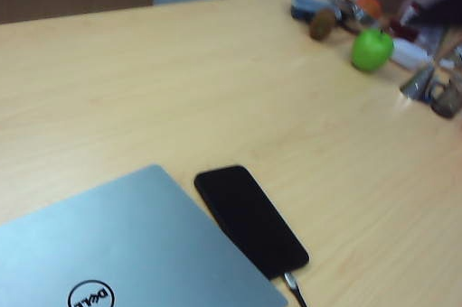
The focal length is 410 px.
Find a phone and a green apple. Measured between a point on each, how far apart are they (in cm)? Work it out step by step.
Phone: pixel (251, 220), depth ≈ 49.2 cm
Green apple: pixel (373, 50), depth ≈ 81.9 cm
Offset across the image ≈ 43.1 cm
Depth offset = 81.9 - 49.2 = 32.7 cm
Total distance = √(offset across the image² + depth offset²) = √(43.1² + 32.7²) = 54.1 cm
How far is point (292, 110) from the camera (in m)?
0.70
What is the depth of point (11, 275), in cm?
36.4
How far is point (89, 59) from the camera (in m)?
0.64
